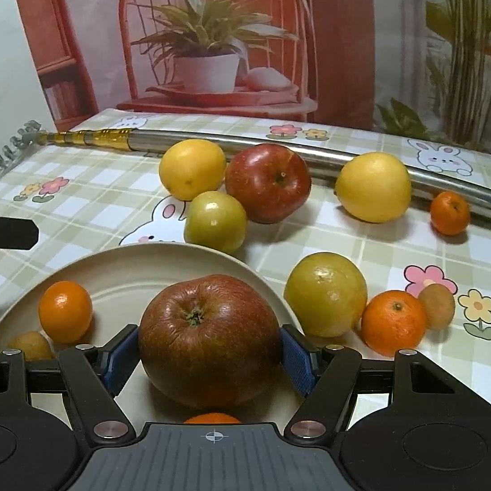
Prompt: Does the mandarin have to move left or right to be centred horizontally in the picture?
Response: right

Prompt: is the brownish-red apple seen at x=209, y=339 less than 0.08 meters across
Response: yes

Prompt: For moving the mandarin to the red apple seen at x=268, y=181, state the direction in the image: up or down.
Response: up

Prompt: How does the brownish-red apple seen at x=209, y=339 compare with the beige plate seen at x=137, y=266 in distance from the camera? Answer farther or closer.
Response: closer

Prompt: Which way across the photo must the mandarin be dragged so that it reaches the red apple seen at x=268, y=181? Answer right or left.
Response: right

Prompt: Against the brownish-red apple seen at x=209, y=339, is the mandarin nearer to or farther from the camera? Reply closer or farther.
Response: farther

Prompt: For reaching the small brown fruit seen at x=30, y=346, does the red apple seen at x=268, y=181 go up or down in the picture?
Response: down

